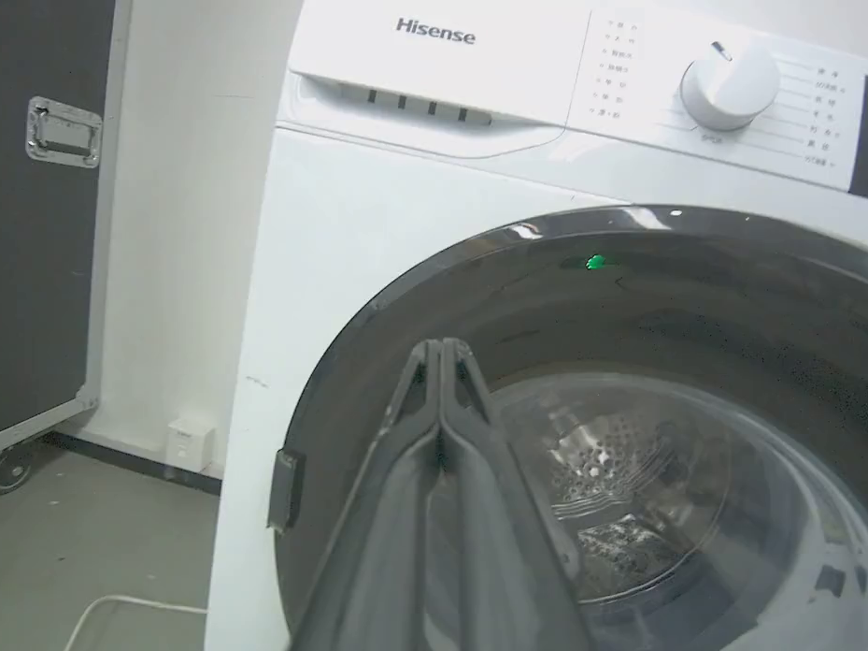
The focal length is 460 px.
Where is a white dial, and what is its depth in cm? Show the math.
Position in the image: (730, 86)
Endpoints: (703, 56), (759, 115)
Apparent size = √((759 − 703)² + (115 − 56)²) = 81 px
True size ≈ 5.2 cm
Distance from the camera = focal length × true size / apparent size = 460 × 5.2 / 81 = 29.5 cm
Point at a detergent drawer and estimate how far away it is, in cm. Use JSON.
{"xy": [421, 104], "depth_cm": 32.2}
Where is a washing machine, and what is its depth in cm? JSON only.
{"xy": [338, 234], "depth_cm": 33.7}
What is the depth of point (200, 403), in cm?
101.4
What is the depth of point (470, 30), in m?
0.309
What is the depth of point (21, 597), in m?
0.689
